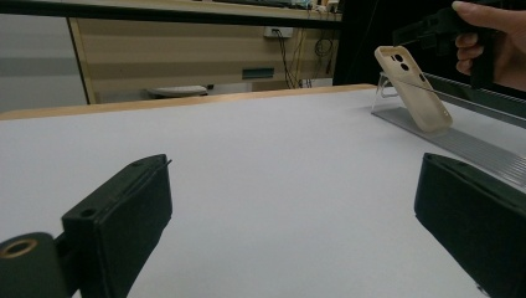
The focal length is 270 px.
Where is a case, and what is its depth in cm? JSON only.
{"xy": [412, 87], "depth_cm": 45.3}
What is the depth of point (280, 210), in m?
0.241
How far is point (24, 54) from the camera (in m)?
1.084
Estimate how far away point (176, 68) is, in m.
1.413
